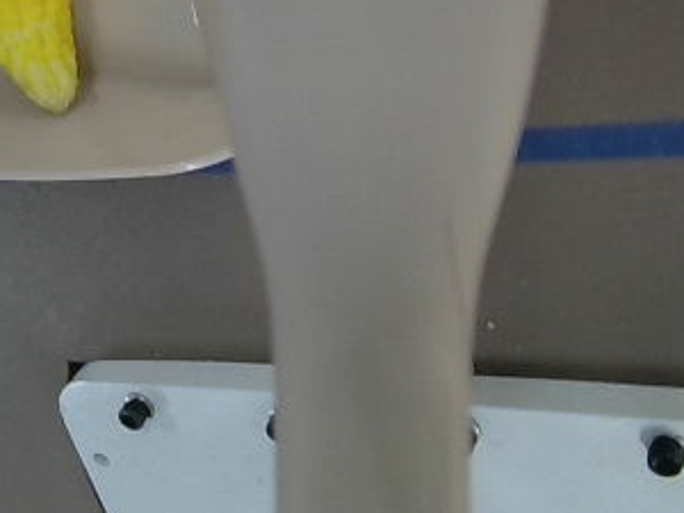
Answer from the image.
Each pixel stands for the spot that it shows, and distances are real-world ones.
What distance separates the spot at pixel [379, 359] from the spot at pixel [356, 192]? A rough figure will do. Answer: The distance is about 2 centimetres.
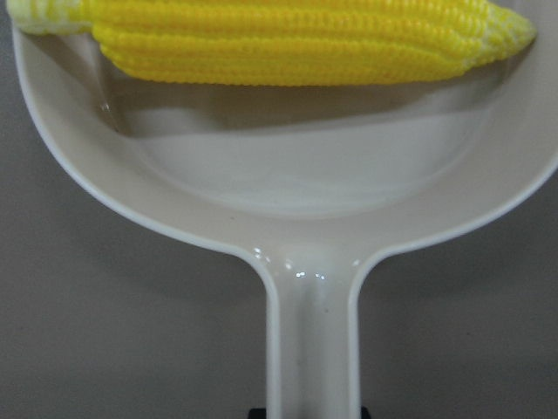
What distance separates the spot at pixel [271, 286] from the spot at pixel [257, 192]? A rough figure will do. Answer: The distance is about 6 centimetres.
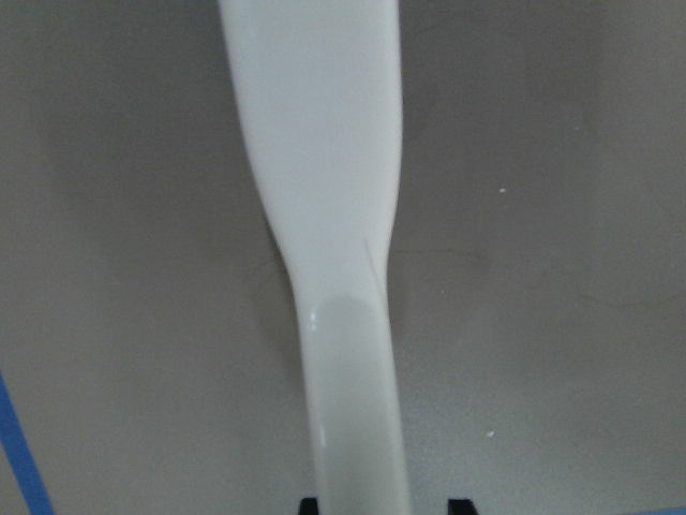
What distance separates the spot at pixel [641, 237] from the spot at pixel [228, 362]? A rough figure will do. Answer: The distance is about 16 centimetres.
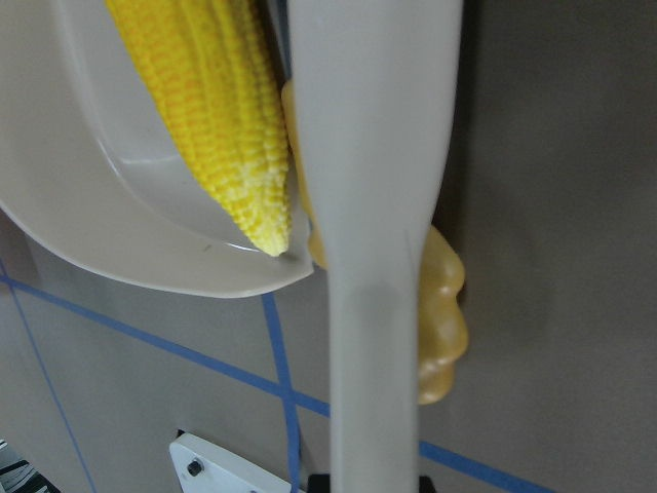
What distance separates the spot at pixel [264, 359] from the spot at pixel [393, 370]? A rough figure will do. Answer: The distance is about 18 centimetres.
